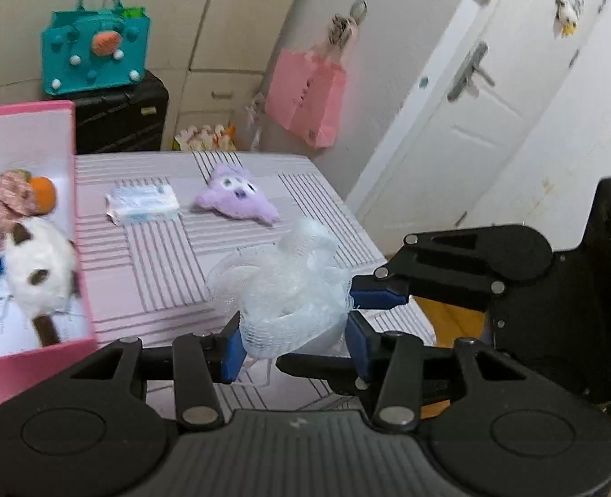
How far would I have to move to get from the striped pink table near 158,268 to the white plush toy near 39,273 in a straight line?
13.5 cm.
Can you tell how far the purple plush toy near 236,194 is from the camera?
39.2 cm.
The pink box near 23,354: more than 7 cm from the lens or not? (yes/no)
Yes.
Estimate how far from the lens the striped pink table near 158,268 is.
31.9 cm.
